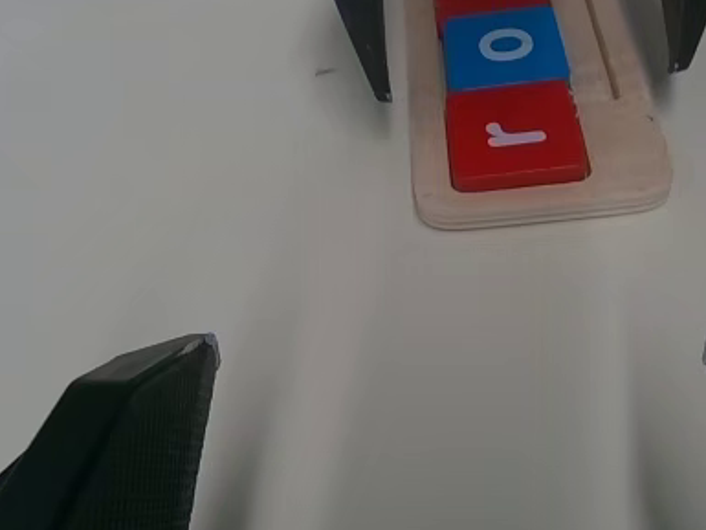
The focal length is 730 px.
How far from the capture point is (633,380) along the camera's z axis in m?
0.15

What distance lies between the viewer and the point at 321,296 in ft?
0.60

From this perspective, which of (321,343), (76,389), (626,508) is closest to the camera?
(76,389)

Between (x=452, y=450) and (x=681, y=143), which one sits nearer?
(x=452, y=450)

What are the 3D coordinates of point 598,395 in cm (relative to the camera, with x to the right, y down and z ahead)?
(5.3, 2.8, 15.2)

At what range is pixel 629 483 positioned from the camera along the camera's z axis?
14.0cm

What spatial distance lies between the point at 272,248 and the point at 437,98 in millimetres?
65

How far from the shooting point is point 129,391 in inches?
3.03

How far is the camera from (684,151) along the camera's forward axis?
0.18m

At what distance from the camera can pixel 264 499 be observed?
15.4 centimetres

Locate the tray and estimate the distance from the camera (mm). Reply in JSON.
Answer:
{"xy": [541, 197], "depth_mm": 179}

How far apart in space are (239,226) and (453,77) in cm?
7.2

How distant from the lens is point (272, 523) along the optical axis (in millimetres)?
151

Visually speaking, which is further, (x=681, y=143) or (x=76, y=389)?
(x=681, y=143)

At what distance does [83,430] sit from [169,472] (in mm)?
17

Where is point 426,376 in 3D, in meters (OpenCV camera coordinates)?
(0.017, 0.026, 0.163)

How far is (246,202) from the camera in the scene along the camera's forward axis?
20.5 cm

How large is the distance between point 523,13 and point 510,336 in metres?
0.10
